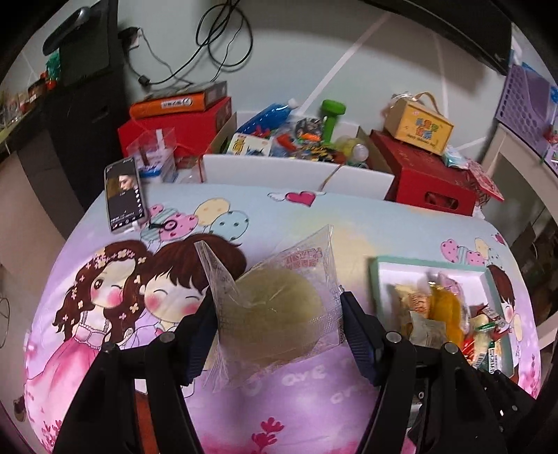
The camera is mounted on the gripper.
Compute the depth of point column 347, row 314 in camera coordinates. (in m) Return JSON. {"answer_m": 0.099}
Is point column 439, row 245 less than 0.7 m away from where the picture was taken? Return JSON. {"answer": true}
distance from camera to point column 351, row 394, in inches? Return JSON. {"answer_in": 7.2}
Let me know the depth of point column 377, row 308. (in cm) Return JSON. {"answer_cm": 23.7}
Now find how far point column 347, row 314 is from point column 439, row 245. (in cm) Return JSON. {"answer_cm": 37.2}
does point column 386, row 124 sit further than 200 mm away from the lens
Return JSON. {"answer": true}
